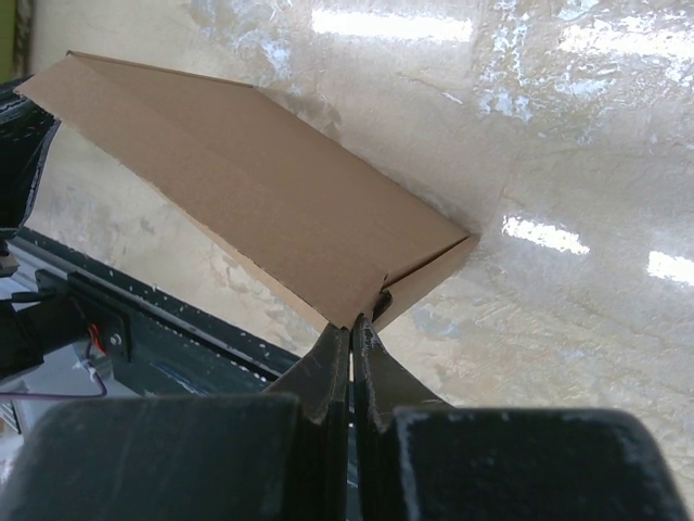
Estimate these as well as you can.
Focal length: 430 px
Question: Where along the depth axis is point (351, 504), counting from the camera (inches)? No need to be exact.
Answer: 3 in.

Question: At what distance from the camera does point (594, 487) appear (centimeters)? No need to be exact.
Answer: 3 cm.

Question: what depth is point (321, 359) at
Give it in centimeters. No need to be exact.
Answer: 10 cm.

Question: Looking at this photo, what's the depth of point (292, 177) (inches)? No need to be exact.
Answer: 8 in.

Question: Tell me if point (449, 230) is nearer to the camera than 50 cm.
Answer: Yes.

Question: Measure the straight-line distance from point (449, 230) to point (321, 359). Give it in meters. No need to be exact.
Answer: 0.17 m.

